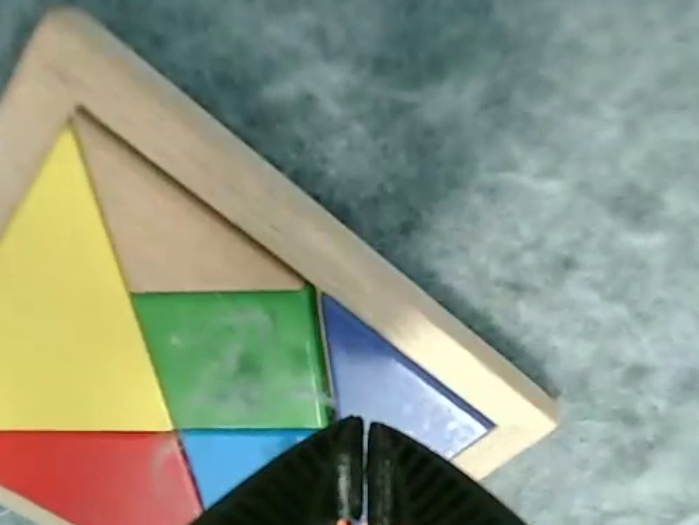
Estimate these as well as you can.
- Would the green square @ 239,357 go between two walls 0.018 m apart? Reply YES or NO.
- NO
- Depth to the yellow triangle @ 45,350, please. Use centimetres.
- approximately 13.4 cm
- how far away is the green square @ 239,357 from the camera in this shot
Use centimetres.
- approximately 13.4 cm
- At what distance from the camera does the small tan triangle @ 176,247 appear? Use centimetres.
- approximately 12.2 cm
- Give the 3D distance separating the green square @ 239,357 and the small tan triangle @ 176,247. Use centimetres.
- approximately 2.7 cm
